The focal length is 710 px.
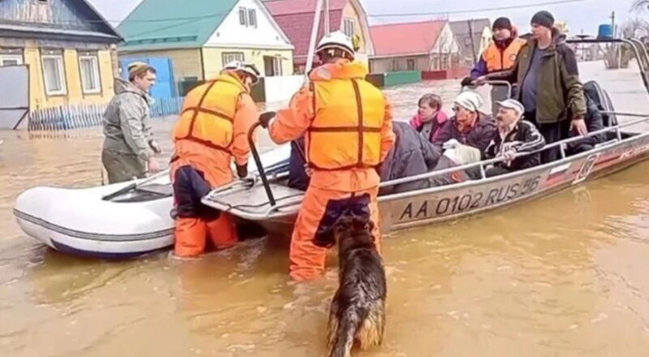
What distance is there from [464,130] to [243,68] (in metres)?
2.37

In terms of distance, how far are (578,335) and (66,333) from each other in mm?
2911

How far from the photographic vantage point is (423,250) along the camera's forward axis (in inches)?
220

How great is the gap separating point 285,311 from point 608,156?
4.53 meters

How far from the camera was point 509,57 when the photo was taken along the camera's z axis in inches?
316

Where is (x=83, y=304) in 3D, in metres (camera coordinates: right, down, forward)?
(-1.57, 0.82, 4.66)

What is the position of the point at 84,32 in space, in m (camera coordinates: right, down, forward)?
(-7.18, -4.38, 21.39)

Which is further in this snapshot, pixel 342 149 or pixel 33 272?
pixel 33 272

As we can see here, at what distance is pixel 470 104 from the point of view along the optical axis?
6562 mm

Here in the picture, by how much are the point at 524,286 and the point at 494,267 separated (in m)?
0.46

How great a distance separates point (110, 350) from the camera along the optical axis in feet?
13.0

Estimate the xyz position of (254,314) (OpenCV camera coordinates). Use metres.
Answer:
(-0.43, 0.84, 4.40)

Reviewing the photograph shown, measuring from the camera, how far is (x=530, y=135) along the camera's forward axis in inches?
257

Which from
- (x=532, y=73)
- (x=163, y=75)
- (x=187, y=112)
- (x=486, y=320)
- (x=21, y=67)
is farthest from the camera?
(x=163, y=75)

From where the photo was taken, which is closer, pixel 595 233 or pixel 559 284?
pixel 559 284

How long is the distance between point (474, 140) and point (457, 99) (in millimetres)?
428

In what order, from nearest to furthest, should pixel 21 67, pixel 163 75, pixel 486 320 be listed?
pixel 486 320
pixel 21 67
pixel 163 75

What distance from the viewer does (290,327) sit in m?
4.16

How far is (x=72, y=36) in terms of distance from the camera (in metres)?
20.8

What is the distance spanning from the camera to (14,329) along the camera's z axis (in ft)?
14.1

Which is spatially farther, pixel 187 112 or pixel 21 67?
pixel 21 67

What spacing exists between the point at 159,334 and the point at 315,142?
58.2 inches

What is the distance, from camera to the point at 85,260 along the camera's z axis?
5.52m
